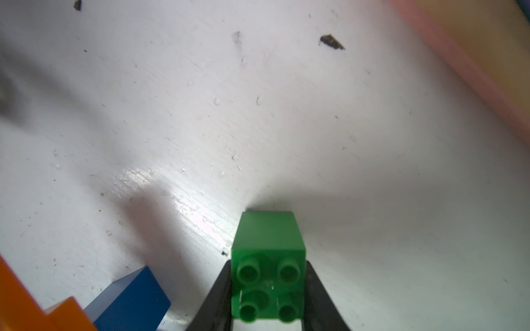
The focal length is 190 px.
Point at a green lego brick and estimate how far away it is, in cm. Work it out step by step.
Position in the image: (267, 270)
Edge pixels: (231, 266), (305, 267)
Apparent size = √((305 − 231)² + (267 − 266)²) = 74 px
True size ≈ 3.1 cm
Depth = focal length × true size ÷ apparent size = 190 × 3.1 ÷ 74 = 8.0 cm
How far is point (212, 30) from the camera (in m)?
0.098
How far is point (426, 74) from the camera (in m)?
0.099
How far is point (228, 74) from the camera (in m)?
0.101
